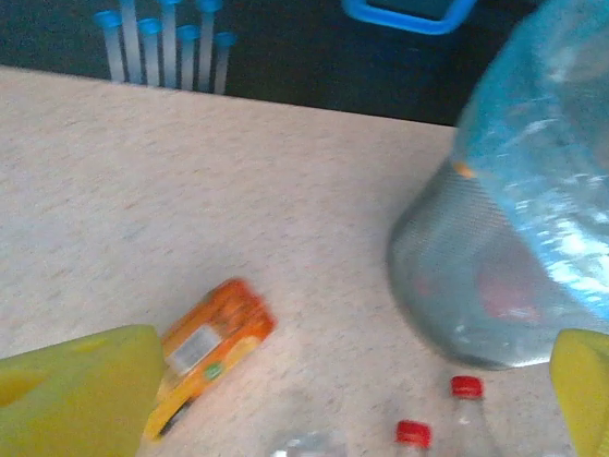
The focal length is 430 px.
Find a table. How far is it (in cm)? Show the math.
Pixel: (218, 184)
Edges: (287, 106), (287, 434)
Apparent size = 434 − 106 = 328 px
Physical size ≈ 36.4 cm
Distance from the camera = focal length × physical size ÷ apparent size = 430 × 36.4 ÷ 328 = 47.7 cm
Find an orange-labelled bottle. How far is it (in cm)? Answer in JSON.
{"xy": [207, 343], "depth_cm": 32.1}
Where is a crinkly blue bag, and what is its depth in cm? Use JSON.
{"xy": [588, 152], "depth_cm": 21.7}
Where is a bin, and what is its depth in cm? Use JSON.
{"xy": [458, 283], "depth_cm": 35.0}
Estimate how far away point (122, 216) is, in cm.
40.8
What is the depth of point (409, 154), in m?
0.569
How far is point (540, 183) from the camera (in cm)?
22.2
